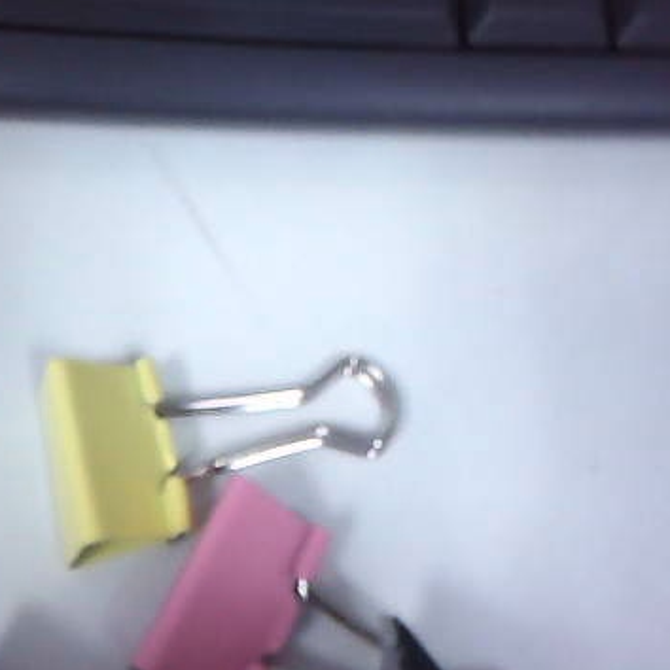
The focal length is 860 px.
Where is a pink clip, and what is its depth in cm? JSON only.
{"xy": [229, 599], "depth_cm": 8.9}
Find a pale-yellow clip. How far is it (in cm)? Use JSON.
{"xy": [114, 455], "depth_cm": 9.5}
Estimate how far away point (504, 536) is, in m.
0.10
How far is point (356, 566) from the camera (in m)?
0.10
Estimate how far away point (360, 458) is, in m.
0.10
